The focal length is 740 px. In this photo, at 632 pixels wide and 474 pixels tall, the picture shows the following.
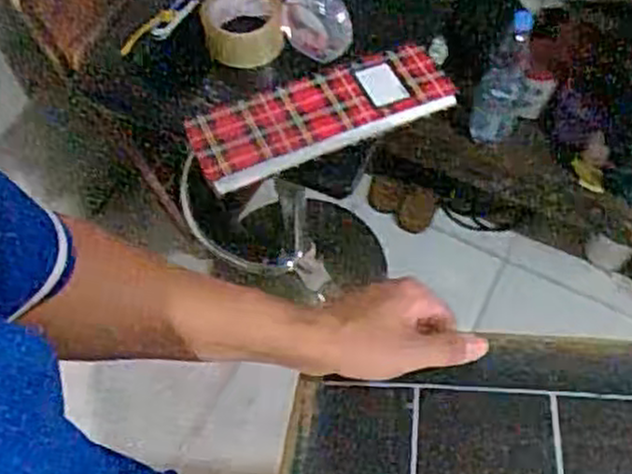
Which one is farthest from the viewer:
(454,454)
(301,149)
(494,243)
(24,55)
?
(494,243)

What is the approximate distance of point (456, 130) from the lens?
1537mm

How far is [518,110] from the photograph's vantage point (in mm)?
1454

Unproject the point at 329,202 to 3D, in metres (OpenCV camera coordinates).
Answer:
(0.032, -0.082, 1.774)

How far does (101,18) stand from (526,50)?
0.759 m

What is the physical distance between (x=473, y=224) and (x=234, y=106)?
931 millimetres

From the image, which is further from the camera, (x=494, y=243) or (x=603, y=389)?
(x=494, y=243)

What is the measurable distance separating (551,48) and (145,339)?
1.067 metres

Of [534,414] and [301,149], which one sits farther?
[301,149]

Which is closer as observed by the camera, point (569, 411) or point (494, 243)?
point (569, 411)

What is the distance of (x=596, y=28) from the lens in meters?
1.288

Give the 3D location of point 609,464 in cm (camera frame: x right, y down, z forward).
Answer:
(20.2, 15.7, 50.9)

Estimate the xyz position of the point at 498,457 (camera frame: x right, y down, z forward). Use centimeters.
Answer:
(12.7, 15.3, 51.8)

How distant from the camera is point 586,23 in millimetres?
1303

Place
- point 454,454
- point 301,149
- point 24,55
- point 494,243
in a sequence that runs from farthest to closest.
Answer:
point 494,243
point 24,55
point 301,149
point 454,454

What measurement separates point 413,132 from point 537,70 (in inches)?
11.87

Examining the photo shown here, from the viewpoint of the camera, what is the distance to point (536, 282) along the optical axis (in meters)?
1.693

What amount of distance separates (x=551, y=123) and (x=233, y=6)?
2.551 ft

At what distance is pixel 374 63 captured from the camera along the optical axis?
0.914 m

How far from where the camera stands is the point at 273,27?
0.937m

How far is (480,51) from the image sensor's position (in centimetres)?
141.7

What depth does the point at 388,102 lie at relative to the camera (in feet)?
2.938

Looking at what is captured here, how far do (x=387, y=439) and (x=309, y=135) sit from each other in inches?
16.28
